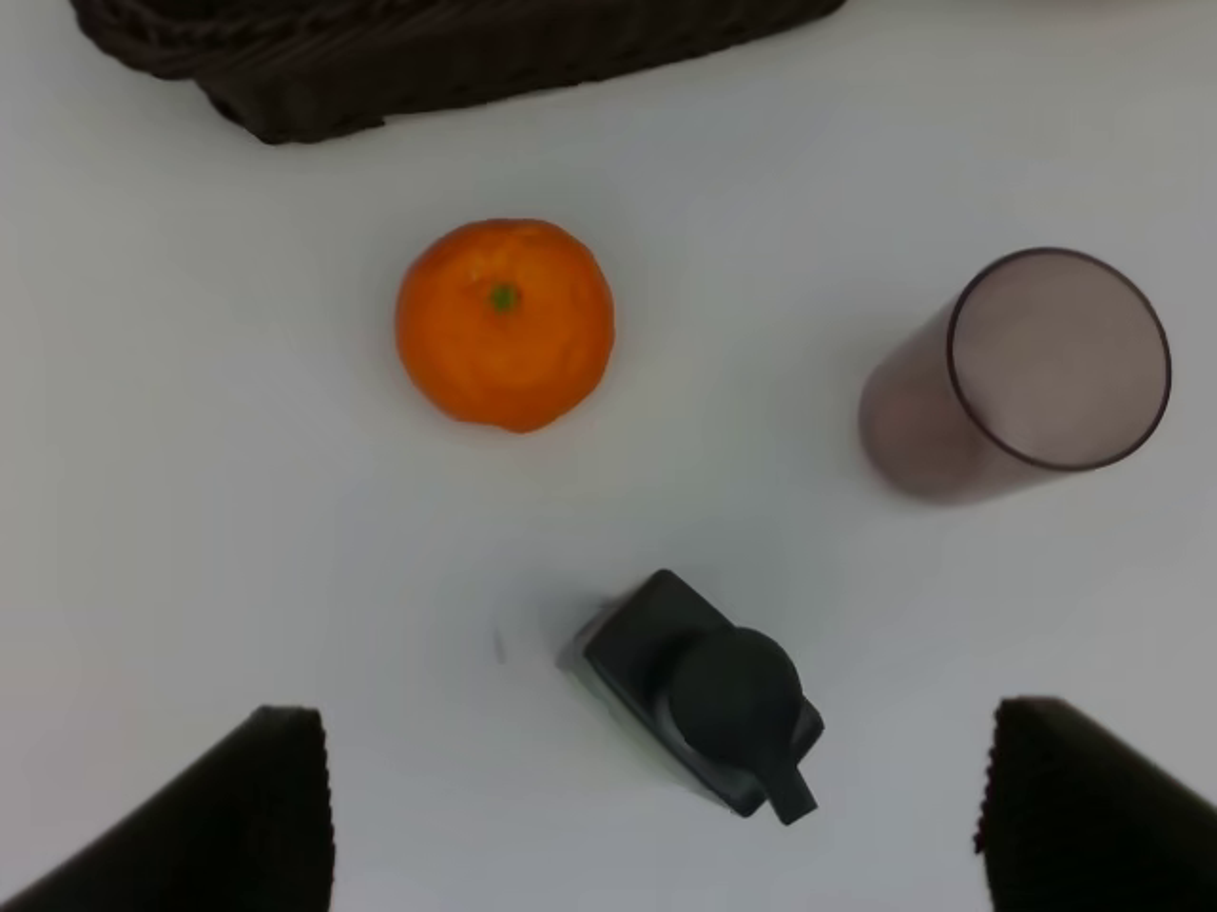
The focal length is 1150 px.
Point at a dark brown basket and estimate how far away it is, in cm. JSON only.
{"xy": [307, 71], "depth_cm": 35.5}
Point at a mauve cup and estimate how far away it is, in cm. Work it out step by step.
Location: (1033, 380)
Edge pixels: (860, 412), (1164, 332)
Size in the image = √((1164 − 860)² + (412 − 332)²) = 314 px
True size ≈ 10.7 cm
Distance = focal length × true size ÷ size in the image = 1150 × 10.7 ÷ 314 = 39.2 cm
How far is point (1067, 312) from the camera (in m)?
0.353
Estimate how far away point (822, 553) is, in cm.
42.1
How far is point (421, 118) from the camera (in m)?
0.437
